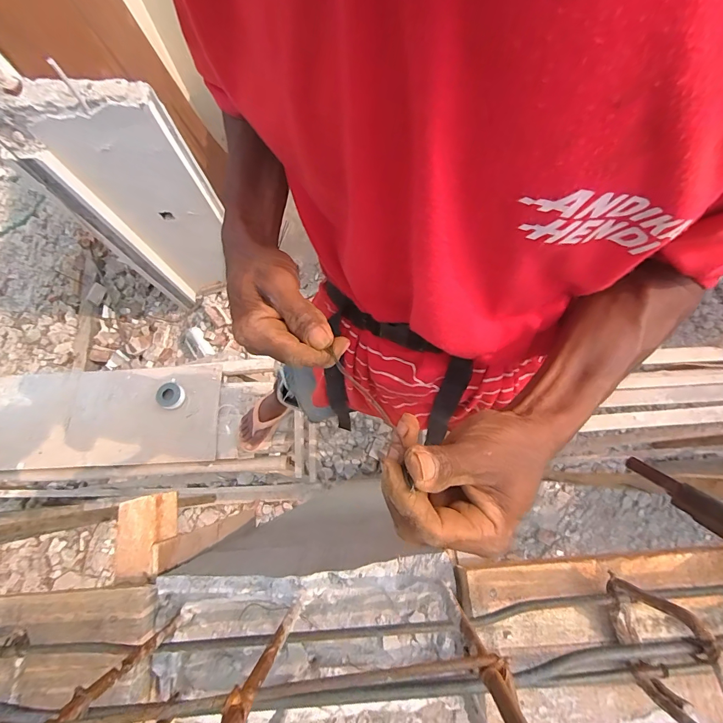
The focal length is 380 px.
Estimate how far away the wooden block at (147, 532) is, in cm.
39.2
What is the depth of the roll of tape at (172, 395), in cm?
129.2
